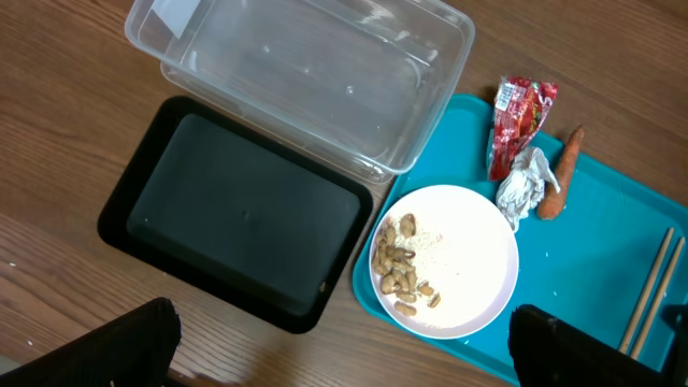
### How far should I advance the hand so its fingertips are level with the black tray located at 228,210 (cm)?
About 30.5cm.

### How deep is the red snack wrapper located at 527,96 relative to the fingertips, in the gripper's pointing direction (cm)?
About 36.3cm.

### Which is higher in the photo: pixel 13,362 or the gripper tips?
The gripper tips.

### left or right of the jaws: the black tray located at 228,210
Left.

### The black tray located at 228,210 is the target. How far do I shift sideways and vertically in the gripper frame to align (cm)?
Left: 14.3cm and down: 13.3cm.

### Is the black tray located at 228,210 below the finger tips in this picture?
No.

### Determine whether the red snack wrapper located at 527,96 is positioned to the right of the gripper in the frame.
Yes.

